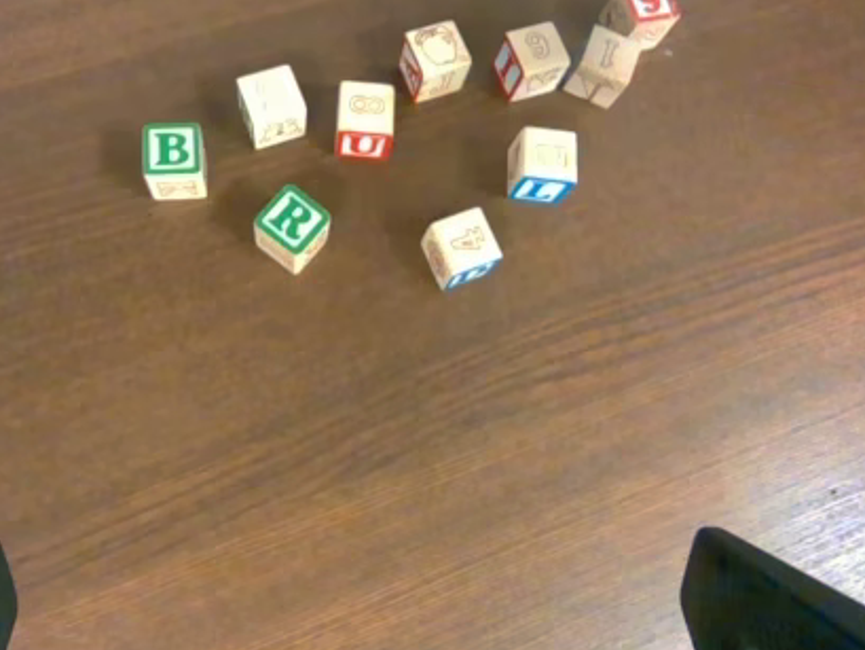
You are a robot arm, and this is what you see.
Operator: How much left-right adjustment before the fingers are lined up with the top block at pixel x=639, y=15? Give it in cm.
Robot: Right by 17.2 cm.
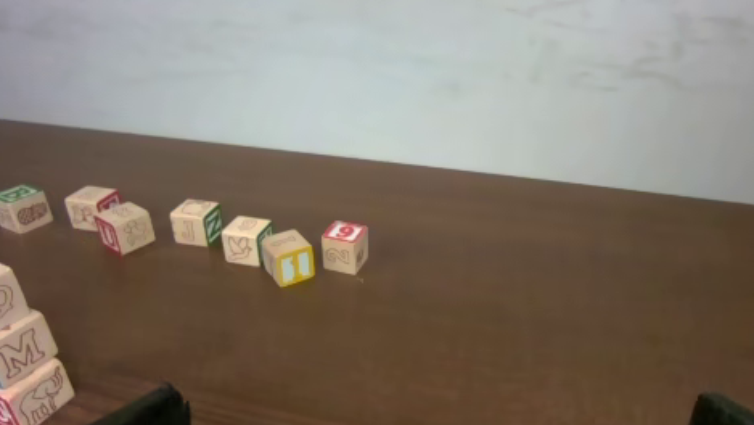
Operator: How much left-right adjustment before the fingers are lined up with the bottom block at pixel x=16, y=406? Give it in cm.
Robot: Left by 22.2 cm.
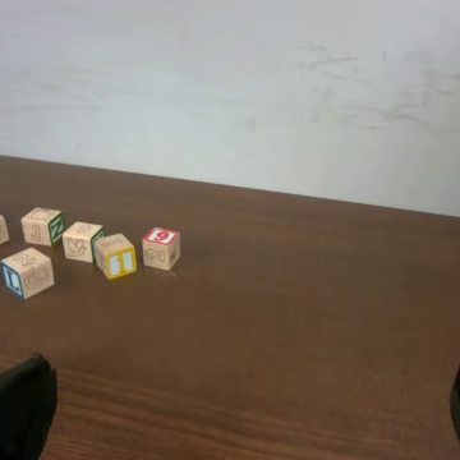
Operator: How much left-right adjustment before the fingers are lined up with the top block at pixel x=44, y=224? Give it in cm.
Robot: Left by 22.2 cm.
